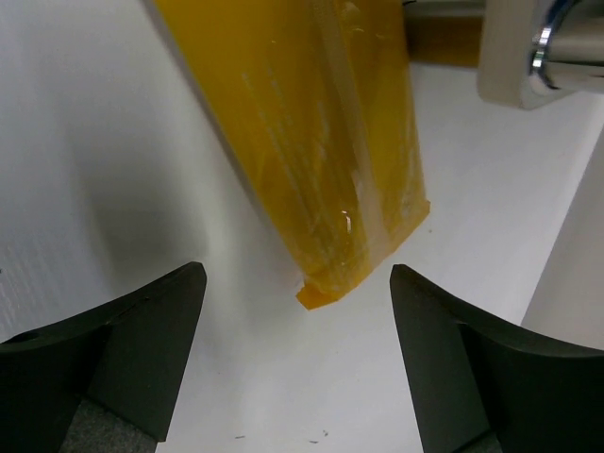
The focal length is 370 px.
The distance between the camera and the surface at column 409, row 370 comes out to 0.123 metres.
The distance between the camera and the surface at column 39, row 395 comes out to 0.061 metres.
The distance between the camera and the surface at column 516, row 427 comes out to 0.063 metres.
The distance between the camera and the surface at column 49, row 430 comes out to 0.066 metres.
The distance between the camera and the surface at column 40, row 410 comes out to 0.062 metres.
The distance between the camera and the surface at column 518, row 48 comes out to 0.108 metres.
In this image, the depth of the surface at column 226, row 237 is roughly 0.161 metres.
A string stretched from the surface at column 49, row 430 to the surface at column 39, row 395 would measure 0.011 metres.
